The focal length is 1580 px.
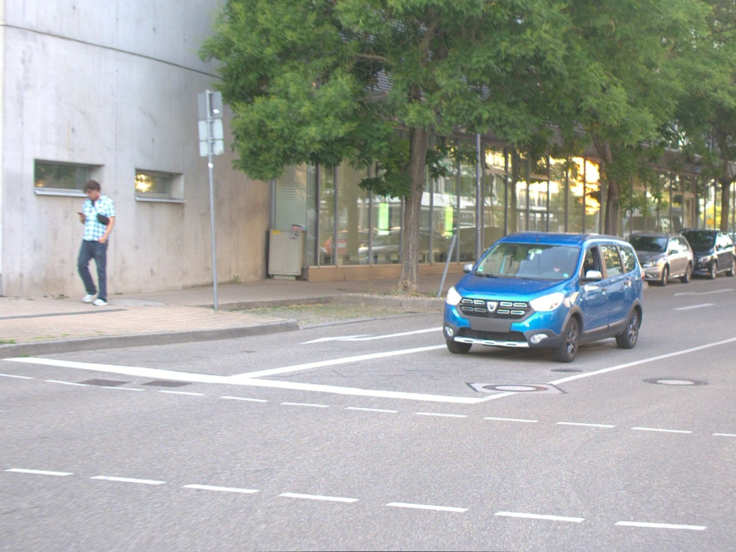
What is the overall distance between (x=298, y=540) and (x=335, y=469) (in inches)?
115

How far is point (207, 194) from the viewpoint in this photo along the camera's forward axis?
98.8 ft

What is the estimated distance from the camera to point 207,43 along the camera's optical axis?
30059 millimetres

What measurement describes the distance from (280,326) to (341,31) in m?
6.93

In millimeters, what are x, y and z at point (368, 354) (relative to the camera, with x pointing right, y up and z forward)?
(9, -1073, 21541)

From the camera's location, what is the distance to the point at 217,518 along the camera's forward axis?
30.3 ft

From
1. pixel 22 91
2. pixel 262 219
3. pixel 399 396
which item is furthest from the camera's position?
pixel 262 219

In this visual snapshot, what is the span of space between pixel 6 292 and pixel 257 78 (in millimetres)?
6090

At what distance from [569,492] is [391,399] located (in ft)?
20.0

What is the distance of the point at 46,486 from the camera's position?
1026cm

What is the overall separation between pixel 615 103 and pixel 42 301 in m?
11.7

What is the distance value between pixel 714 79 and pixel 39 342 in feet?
75.9

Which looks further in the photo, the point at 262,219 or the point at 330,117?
the point at 262,219

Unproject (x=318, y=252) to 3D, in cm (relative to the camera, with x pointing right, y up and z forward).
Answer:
(-114, 52, 3591)

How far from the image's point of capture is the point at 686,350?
963 inches

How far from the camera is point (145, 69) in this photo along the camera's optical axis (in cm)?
2742

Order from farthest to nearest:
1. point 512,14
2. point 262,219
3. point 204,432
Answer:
point 262,219 > point 512,14 > point 204,432

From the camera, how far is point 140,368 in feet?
60.5

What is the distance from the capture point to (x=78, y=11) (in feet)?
83.1

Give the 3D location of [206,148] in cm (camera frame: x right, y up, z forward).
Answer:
(-307, 241, 3006)

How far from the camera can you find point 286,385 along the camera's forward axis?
1740 centimetres

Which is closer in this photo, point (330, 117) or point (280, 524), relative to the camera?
point (280, 524)

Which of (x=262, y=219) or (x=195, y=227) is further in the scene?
(x=262, y=219)
